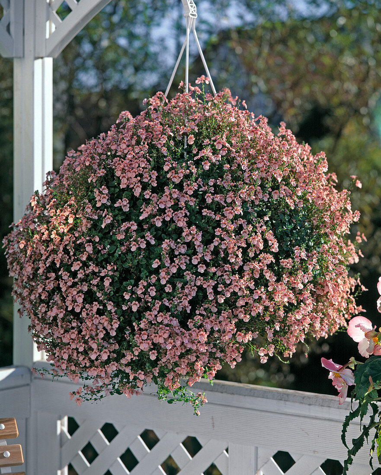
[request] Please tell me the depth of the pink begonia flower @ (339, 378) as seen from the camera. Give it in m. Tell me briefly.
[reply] The pink begonia flower @ (339, 378) lies at roughly 1.392 m from the camera.
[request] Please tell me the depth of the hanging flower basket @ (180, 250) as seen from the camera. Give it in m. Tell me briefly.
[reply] The hanging flower basket @ (180, 250) lies at roughly 1.335 m from the camera.
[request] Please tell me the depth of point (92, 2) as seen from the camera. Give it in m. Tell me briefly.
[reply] Point (92, 2) lies at roughly 1.743 m from the camera.
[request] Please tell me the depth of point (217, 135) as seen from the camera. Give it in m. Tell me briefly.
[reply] Point (217, 135) lies at roughly 1.427 m from the camera.
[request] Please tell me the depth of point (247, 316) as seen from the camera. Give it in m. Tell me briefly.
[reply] Point (247, 316) lies at roughly 1.348 m from the camera.
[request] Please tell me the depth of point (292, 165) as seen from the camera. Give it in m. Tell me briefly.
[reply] Point (292, 165) lies at roughly 1.467 m from the camera.
